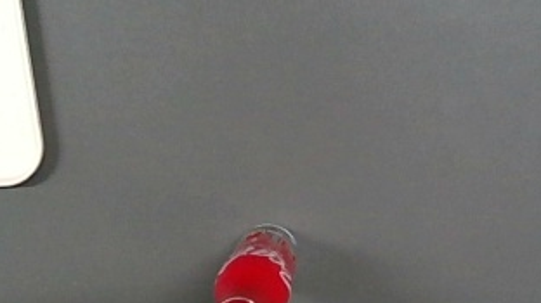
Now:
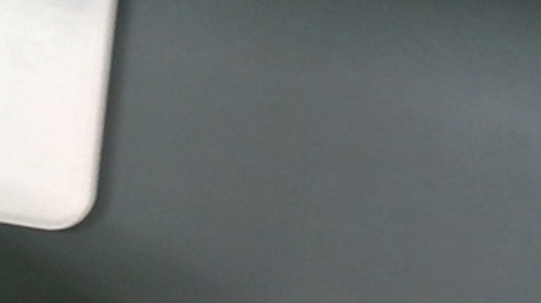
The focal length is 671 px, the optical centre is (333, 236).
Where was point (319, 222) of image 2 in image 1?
[263, 118]
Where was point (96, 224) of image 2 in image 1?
[53, 168]
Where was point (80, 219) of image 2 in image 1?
[36, 167]
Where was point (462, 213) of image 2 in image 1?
[400, 77]
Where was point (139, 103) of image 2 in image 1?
[63, 42]
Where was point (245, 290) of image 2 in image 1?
[209, 202]
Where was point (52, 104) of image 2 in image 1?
out of view
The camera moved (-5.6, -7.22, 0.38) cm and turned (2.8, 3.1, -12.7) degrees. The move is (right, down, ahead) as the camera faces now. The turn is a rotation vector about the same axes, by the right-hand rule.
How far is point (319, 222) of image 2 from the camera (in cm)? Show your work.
Same point in image 1: (263, 118)
Lens distortion: small
Without the rotation = (263, 118) rotated by (-2.8, -3.1, 12.7) degrees = (251, 134)
Shift in y = 134 - 222 = -88 px
Pixels from centre = 134 - 236 = -102 px
Depth = (focal length * move down - pixels from centre * move ahead) / shift = (671 * (-7.22) - (-102) * 0.38) / (-88) = (-4844.62 - (-38.76)) / (-88) = -4805.86 / (-88) = 54.6 cm
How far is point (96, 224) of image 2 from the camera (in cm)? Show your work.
Same point in image 1: (53, 168)
Lens distortion: small
Without the rotation = (53, 168) rotated by (-2.8, -3.1, 12.7) degrees = (30, 135)
Shift in y = 135 - 224 = -89 px
Pixels from centre = 135 - 236 = -101 px
Depth = (focal length * move down - pixels from centre * move ahead) / shift = (671 * (-7.22) - (-101) * 0.38) / (-89) = (-4844.62 - (-38.38)) / (-89) = -4806.24 / (-89) = 54.0 cm
